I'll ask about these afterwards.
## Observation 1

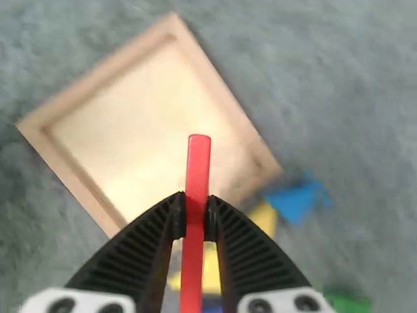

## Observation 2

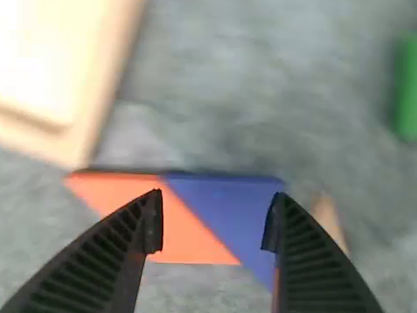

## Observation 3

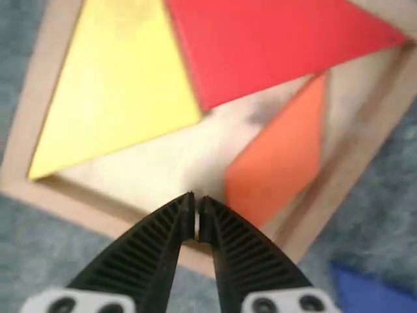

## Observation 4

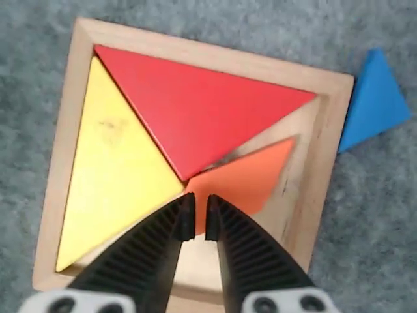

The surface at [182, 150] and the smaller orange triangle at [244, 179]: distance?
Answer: ~0.030m
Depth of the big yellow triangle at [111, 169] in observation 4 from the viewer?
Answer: ~0.132m
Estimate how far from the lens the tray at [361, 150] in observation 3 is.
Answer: ~0.105m
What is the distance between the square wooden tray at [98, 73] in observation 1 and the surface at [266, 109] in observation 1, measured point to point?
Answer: ~0.116m
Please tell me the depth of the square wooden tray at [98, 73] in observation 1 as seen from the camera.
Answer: ~0.196m
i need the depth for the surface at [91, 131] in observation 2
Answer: ~0.139m
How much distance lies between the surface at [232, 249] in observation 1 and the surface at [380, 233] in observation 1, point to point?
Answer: ~0.187m
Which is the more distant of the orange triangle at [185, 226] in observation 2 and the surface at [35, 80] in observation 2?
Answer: the orange triangle at [185, 226] in observation 2
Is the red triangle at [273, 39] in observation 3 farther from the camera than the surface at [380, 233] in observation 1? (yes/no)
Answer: no
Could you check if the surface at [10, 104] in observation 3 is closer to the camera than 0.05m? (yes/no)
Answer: no
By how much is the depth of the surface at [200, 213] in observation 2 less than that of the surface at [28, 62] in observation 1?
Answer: 0.033m
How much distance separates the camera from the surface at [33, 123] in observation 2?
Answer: ~0.135m
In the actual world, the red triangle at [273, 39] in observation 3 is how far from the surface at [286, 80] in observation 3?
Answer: ~0.014m
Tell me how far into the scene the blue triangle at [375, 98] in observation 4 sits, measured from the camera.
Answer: ~0.127m
